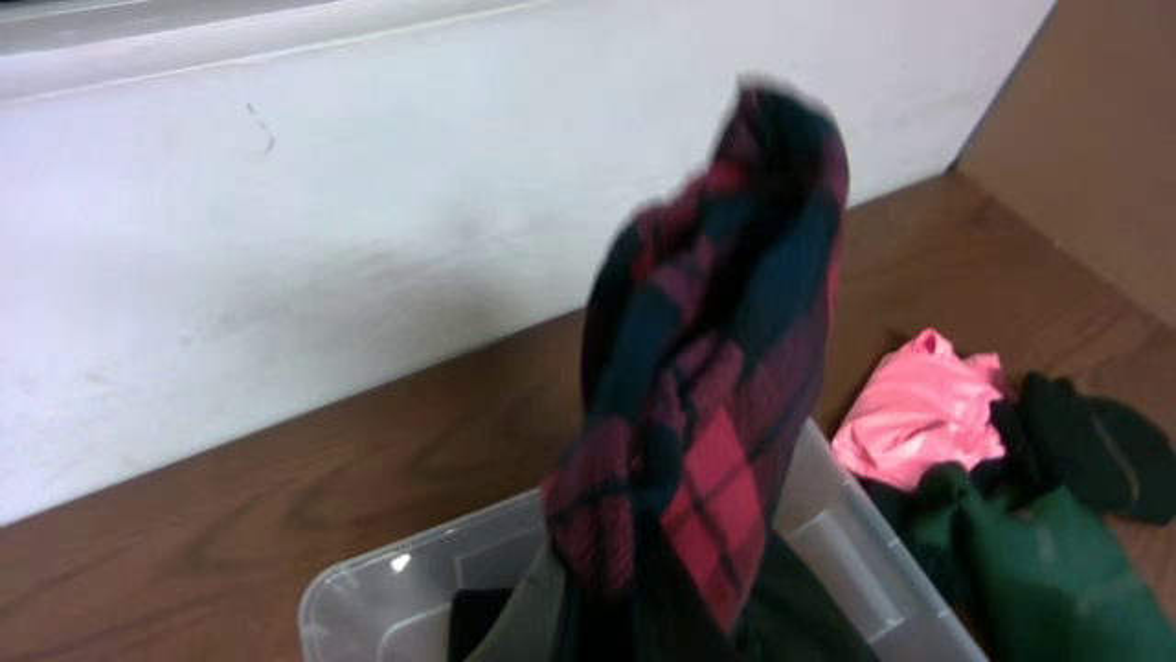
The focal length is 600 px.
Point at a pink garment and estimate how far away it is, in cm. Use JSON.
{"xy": [915, 425], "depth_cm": 57.5}
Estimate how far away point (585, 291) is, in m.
0.69
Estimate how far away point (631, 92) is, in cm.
51.3
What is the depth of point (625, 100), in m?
0.51
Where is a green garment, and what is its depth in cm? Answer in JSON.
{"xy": [1062, 605], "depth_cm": 46.3}
